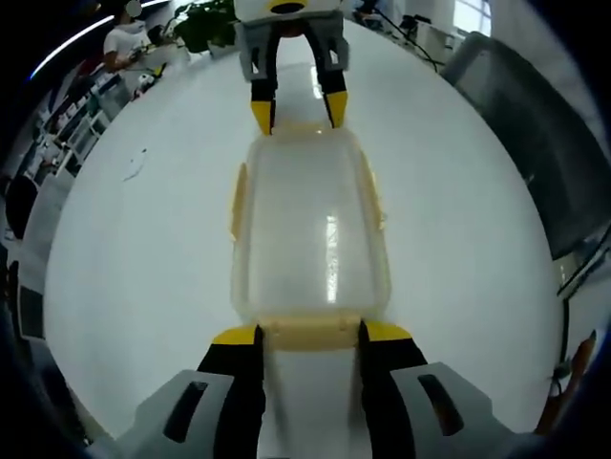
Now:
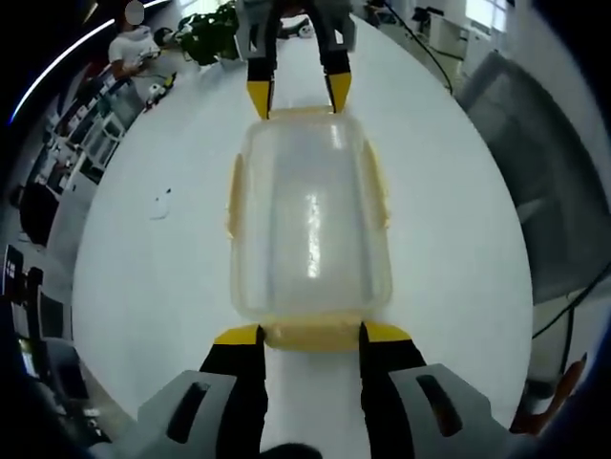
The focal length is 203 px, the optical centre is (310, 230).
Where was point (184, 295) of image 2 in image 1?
[140, 251]
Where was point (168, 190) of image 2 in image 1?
[144, 151]
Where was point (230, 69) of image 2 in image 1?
[220, 56]
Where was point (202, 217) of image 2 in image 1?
[174, 165]
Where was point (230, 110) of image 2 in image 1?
[216, 82]
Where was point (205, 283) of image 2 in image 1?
[164, 232]
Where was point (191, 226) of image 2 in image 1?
[160, 176]
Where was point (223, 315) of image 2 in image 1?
[179, 267]
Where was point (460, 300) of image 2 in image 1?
[483, 240]
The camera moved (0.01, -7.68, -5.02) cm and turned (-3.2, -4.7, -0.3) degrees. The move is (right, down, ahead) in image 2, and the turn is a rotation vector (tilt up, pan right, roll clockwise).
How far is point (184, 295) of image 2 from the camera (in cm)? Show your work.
Match in image 1: (140, 251)
Lens distortion: too large to triangulate
Depth by eye ~ 22.7 cm
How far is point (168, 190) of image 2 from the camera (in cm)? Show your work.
Match in image 1: (144, 151)
Lens distortion: too large to triangulate
Depth by eye ~ 30.7 cm
